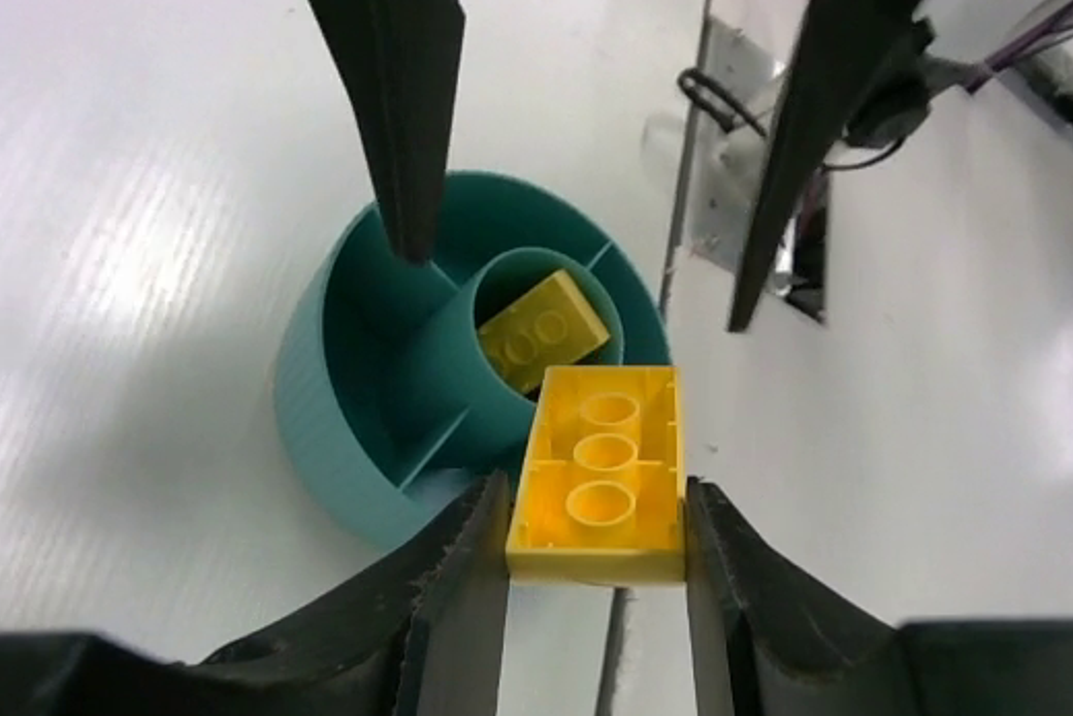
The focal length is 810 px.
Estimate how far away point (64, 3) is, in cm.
33.4
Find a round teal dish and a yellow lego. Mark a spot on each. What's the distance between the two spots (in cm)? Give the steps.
Round teal dish: pixel (395, 411), depth ≈ 33.2 cm
Yellow lego: pixel (597, 514), depth ≈ 15.0 cm
Offset across the image ≈ 9.3 cm
Depth offset = 33.2 − 15.0 = 18.2 cm
Total distance = √(offset across the image² + depth offset²) = √(9.3² + 18.2²) = 20.4 cm
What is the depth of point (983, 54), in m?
0.416
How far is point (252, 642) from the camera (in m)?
0.077
